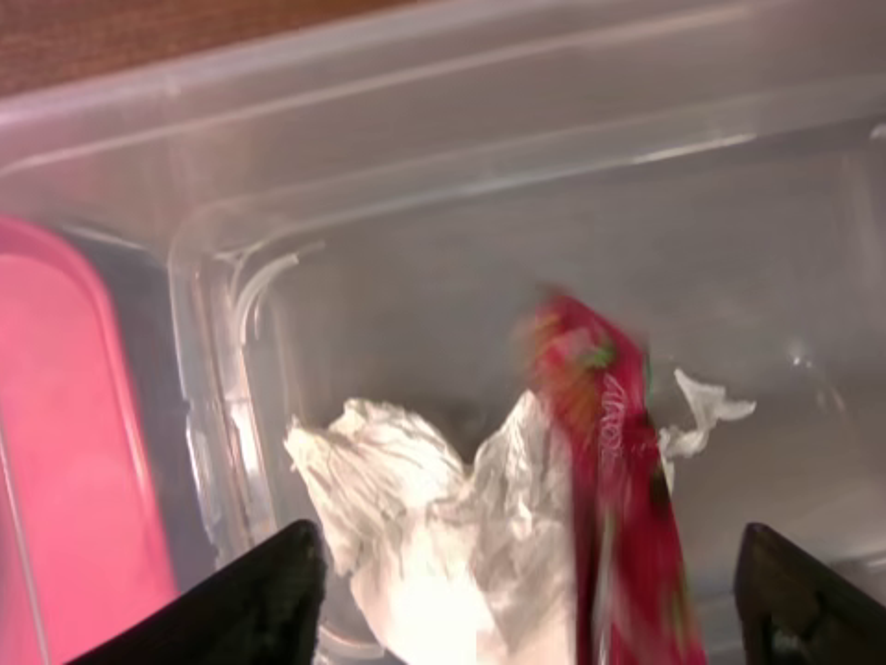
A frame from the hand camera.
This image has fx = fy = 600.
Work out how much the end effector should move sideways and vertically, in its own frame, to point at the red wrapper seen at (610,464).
Go 2.4cm to the right and 4.2cm down.
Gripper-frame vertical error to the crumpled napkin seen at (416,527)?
The gripper should go 6.3cm down.
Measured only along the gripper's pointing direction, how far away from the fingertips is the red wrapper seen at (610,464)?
7.8cm in the pointing direction.
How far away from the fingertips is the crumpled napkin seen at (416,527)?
10.2cm in a straight line.
